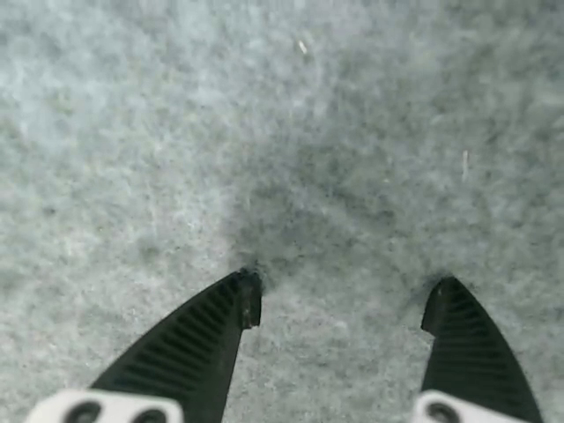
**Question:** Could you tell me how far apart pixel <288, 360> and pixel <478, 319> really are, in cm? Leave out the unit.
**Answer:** 6.1

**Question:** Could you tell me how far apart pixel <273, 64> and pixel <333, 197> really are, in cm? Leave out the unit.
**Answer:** 3.8

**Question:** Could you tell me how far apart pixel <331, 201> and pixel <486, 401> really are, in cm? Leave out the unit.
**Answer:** 5.8

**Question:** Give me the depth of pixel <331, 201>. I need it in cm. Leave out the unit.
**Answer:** 11.0

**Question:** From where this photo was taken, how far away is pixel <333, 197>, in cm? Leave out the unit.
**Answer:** 11.0

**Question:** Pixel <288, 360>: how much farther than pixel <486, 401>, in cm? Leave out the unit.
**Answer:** 5.4

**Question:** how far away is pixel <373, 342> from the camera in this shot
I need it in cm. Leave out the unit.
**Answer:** 12.8

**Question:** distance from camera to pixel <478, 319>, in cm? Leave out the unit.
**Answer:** 9.9

